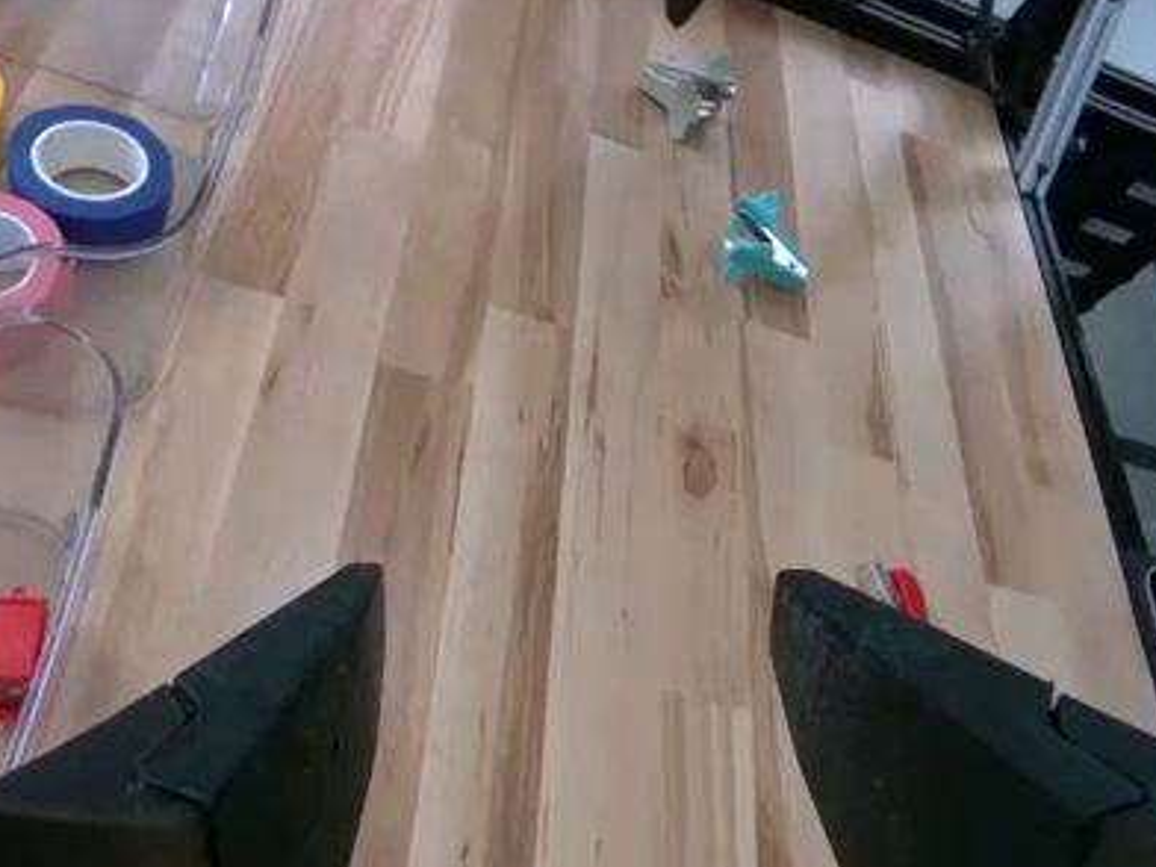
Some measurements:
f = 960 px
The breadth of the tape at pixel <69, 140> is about 6.0 cm.
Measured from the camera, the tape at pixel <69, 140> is 38.4 cm away.
